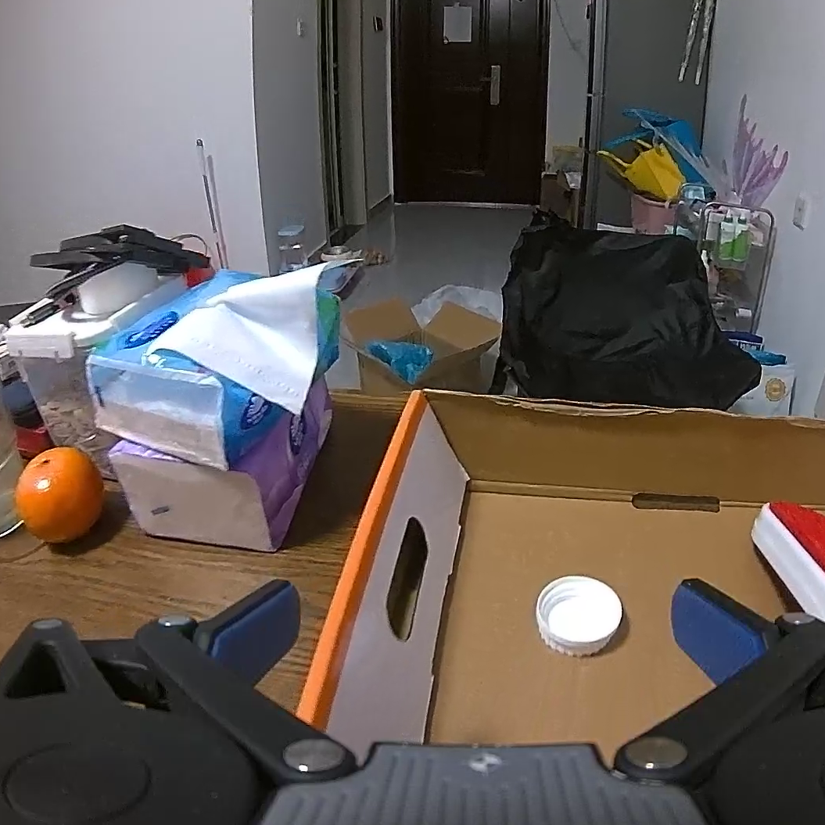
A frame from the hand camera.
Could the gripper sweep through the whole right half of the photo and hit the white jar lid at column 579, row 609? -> yes
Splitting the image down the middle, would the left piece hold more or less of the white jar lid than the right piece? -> less
